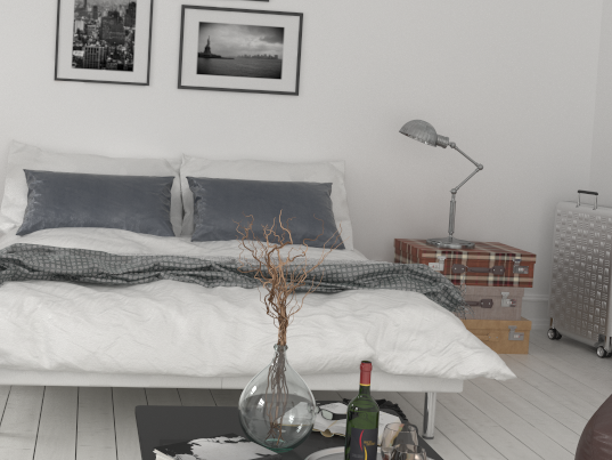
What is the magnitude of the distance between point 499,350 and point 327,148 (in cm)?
152

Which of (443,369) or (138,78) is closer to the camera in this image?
(443,369)

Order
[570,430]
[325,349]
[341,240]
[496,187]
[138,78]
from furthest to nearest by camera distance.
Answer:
[496,187] > [138,78] > [341,240] > [570,430] > [325,349]

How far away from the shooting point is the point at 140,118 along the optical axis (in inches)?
229

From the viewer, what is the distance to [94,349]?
11.6 ft

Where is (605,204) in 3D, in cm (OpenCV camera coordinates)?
(179, -16, 624)

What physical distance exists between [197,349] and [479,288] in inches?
93.1

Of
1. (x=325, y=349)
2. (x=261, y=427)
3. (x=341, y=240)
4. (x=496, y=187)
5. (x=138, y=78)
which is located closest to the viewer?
(x=261, y=427)

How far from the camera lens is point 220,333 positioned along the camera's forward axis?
3677 millimetres

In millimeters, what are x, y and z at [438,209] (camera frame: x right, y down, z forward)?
(802, -128, 6256)

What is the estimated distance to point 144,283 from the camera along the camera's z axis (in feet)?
13.3

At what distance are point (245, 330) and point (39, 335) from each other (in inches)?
29.2

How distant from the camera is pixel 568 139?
6.38 metres

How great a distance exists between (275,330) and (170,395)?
871mm

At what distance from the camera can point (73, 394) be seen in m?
4.27

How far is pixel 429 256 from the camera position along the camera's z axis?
5.52 meters

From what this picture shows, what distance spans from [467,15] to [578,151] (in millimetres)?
1100

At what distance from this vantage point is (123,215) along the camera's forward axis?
17.0 ft

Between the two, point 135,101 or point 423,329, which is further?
point 135,101

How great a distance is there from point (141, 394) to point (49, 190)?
140cm

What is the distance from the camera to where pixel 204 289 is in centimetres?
401

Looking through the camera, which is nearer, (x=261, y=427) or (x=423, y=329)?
(x=261, y=427)

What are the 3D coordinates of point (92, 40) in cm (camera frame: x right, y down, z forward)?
(-122, -109, 569)
